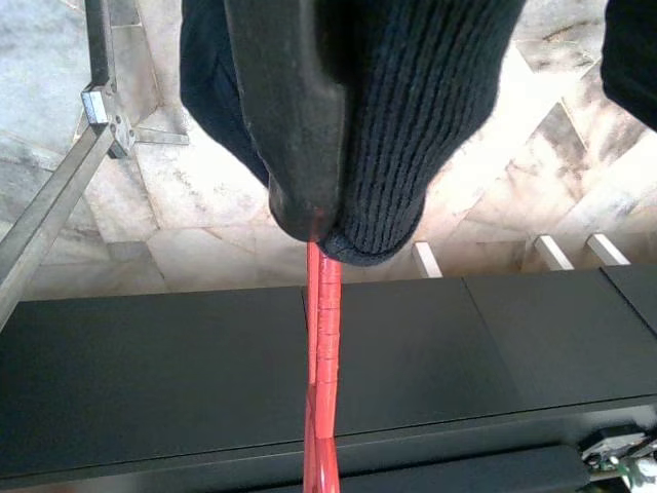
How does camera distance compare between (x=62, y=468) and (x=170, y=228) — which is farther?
(x=170, y=228)

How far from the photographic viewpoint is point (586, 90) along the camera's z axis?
0.894m

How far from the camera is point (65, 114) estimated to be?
0.730 m

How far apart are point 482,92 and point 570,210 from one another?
1.267 m

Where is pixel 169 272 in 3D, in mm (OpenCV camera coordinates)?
(-411, 60, 1046)

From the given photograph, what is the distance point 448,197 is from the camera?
1.031m

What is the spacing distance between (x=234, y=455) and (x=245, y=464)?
24 millimetres

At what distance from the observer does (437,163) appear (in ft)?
0.212

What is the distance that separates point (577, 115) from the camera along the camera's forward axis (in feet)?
3.056

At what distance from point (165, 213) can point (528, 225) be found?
3.161 ft

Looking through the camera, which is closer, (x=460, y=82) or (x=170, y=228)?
(x=460, y=82)

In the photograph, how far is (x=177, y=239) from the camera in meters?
0.974

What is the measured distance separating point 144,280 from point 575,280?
1060mm

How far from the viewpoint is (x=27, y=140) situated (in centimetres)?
75.0

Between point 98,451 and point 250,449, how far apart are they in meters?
0.214

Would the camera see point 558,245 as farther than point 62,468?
Yes

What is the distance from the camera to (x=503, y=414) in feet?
2.238

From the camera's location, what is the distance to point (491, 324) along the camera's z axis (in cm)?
83.0

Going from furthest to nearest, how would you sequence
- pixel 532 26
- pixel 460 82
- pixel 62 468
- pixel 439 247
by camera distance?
1. pixel 439 247
2. pixel 532 26
3. pixel 62 468
4. pixel 460 82

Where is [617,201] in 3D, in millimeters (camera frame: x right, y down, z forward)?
(822, -135, 1156)

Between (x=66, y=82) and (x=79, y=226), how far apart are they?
12.93 inches

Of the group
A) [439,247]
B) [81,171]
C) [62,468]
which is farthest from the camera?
[439,247]

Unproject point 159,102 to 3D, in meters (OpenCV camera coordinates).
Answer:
(-0.312, -0.270, 0.746)
